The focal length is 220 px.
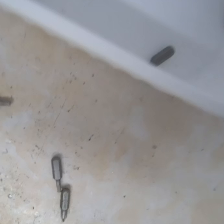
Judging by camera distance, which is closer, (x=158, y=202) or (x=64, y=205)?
(x=64, y=205)

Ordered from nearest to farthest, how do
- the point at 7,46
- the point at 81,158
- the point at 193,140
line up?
1. the point at 7,46
2. the point at 81,158
3. the point at 193,140

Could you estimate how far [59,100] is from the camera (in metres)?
0.152

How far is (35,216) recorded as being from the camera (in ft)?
0.510

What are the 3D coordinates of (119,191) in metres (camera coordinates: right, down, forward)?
(0.004, 0.057, 0.170)

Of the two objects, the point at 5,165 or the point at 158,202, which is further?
the point at 158,202

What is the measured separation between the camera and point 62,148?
0.511 feet

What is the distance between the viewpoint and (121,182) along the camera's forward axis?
6.68 inches

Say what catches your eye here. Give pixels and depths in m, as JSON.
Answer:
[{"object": "desktop", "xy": [199, 205], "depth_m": 0.188}]

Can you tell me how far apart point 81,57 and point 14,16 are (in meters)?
0.052

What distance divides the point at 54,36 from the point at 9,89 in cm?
4.6

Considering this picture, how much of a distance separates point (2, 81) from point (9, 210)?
9.0cm

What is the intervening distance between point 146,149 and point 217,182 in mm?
65

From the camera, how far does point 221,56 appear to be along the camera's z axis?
0.576ft

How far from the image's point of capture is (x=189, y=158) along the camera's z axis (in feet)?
0.595

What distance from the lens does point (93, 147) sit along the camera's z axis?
161 mm

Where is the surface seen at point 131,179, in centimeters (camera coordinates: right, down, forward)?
(1.3, 4.9, 17.1)

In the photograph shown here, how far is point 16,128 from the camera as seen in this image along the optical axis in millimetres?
146
